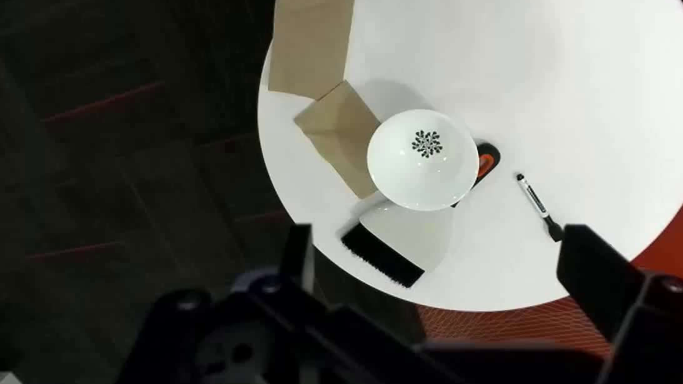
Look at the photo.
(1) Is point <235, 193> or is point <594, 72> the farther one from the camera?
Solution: point <235, 193>
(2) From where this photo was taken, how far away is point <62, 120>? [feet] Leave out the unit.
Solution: 5.6
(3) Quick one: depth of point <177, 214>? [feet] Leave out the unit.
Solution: 6.0
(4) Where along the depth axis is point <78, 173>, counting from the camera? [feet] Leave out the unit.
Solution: 6.0
